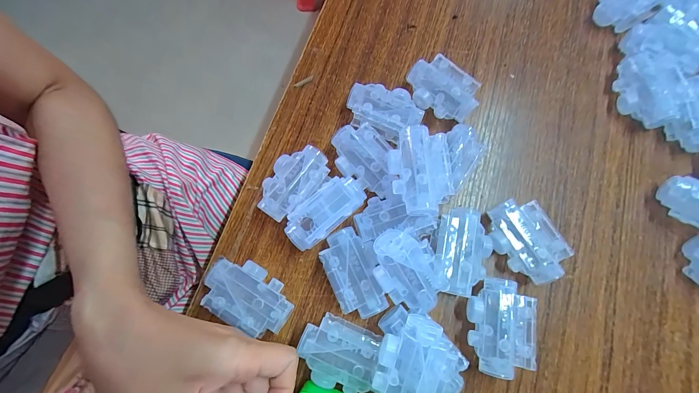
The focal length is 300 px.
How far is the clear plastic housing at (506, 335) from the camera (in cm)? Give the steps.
Opposite edges: (501, 279), (501, 379)
True size ≈ 7.9 cm
Size in the image = 379 − 279 = 100 px
Depth = focal length × true size / size in the image = 300 × 7.9 / 100 = 23.7 cm
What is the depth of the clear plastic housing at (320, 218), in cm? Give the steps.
Opposite edges: (290, 240), (358, 182)
True size ≈ 7.1 cm
Size in the image = √((358 − 290)² + (240 − 182)²) = 89 px
Depth = focal length × true size / size in the image = 300 × 7.1 / 89 = 23.9 cm
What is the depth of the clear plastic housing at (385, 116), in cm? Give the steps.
Opposite edges: (349, 92), (420, 123)
True size ≈ 7.2 cm
Size in the image = √((420 − 349)² + (123 − 92)²) = 77 px
Depth = focal length × true size / size in the image = 300 × 7.2 / 77 = 28.1 cm
